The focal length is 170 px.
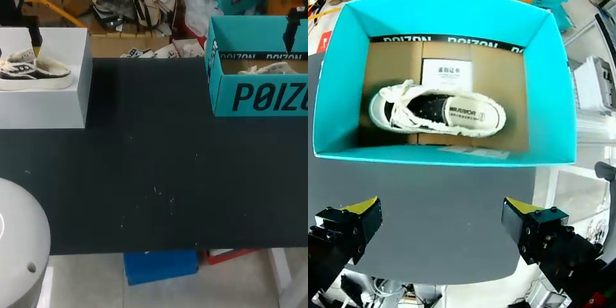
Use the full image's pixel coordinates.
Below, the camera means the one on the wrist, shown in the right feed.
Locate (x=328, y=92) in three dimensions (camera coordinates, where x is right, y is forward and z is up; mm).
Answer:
(-211, 188, 96)

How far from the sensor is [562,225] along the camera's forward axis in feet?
0.241

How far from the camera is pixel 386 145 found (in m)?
0.326

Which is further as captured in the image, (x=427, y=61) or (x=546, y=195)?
(x=546, y=195)

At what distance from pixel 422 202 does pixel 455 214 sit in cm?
7.8

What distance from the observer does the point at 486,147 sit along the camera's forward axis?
35.2cm

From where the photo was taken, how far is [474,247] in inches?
14.82

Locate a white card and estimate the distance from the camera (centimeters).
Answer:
(446, 75), 33.5 centimeters

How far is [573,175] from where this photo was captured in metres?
0.531

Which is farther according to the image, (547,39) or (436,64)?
(436,64)

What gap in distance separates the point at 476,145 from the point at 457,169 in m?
0.065

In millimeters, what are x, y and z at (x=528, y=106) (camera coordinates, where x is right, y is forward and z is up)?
(157, 354, 107)

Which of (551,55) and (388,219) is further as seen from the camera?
(388,219)

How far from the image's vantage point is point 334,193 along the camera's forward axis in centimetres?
32.2

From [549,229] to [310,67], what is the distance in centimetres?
60.4

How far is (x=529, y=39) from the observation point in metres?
0.289

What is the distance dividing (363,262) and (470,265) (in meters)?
0.304

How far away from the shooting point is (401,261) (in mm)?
357
